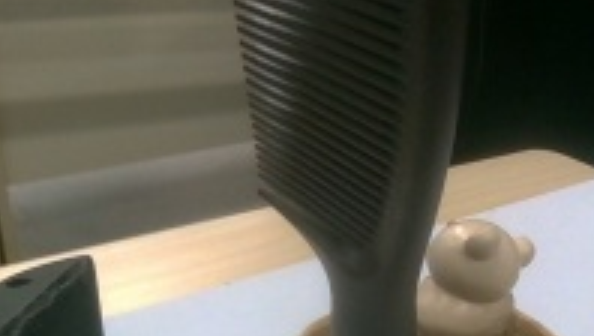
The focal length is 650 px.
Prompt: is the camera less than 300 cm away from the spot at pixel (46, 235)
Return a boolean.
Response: True

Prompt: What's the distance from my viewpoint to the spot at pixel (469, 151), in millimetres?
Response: I'd say 1537 mm.

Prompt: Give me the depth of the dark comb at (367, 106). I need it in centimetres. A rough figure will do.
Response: Roughly 10 cm.

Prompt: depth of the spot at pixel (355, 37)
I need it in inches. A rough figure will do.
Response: Maybe 4 in.

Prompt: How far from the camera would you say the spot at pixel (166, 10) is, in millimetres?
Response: I'd say 1442 mm.

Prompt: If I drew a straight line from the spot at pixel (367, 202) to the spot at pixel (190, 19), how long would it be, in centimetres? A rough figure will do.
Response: About 142 cm, straight-line.

